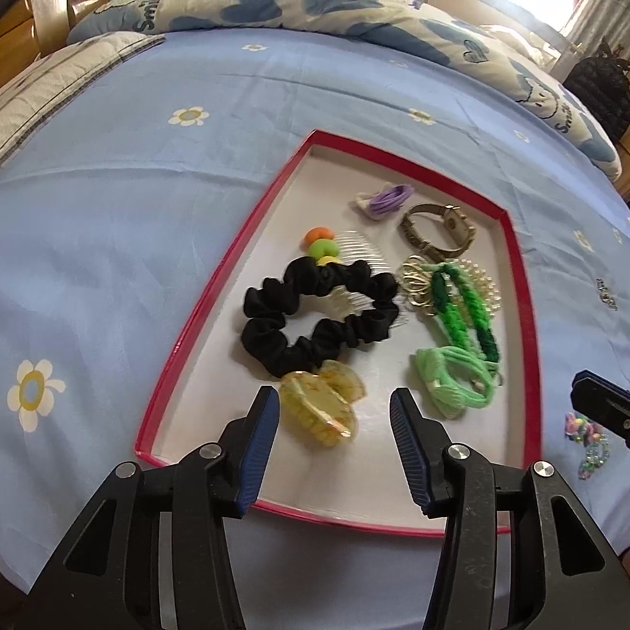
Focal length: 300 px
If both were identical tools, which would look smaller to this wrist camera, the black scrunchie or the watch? The watch
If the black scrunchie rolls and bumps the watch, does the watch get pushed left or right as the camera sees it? Right
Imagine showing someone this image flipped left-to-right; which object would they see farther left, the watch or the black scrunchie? The watch
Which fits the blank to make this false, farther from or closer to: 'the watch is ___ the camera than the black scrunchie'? Closer to
